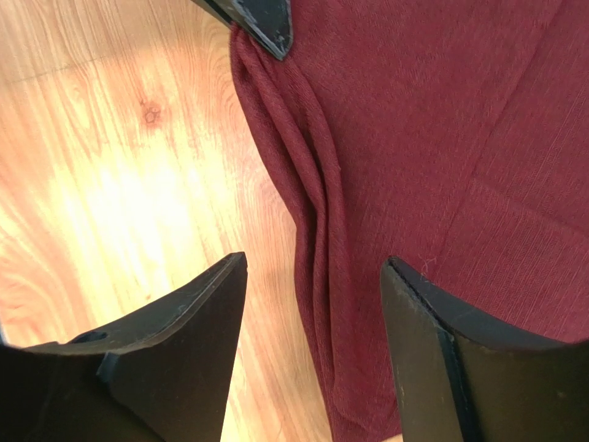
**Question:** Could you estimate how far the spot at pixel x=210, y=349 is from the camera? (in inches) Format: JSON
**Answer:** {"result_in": 4.1}

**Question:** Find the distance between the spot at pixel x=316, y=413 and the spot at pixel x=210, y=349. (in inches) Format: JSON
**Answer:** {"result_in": 5.4}

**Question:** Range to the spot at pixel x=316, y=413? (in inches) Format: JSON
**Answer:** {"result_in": 8.5}

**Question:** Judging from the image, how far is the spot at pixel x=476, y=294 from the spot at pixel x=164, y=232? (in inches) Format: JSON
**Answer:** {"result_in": 6.9}

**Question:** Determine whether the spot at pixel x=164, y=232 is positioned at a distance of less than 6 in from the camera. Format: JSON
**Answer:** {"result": false}

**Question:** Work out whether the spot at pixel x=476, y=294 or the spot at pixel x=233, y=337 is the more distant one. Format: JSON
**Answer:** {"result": "spot at pixel x=476, y=294"}

